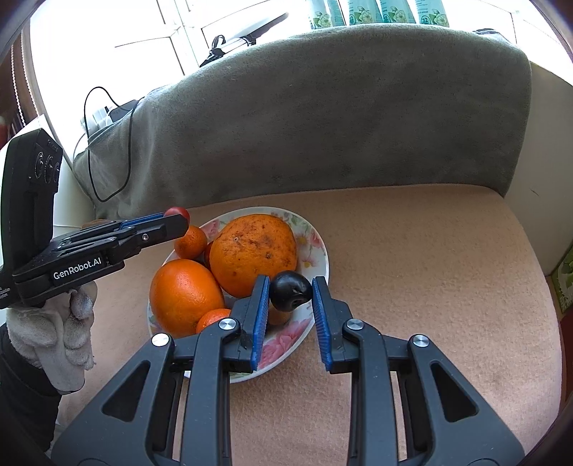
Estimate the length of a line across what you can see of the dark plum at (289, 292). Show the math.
True size: about 2.2 cm
Opposite edges: (278, 272), (298, 306)
Size in pixels = sqrt((298 - 278)^2 + (306 - 272)^2) = 39 px
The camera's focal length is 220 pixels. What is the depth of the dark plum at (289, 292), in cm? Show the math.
Distance = focal length * true size / size in pixels = 220 * 2.2 / 39 = 12.4 cm
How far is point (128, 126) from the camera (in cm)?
23.2
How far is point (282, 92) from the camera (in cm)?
17.5
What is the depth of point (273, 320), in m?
0.144
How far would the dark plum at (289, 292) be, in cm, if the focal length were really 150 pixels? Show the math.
Distance = focal length * true size / size in pixels = 150 * 2.2 / 39 = 8.5 cm
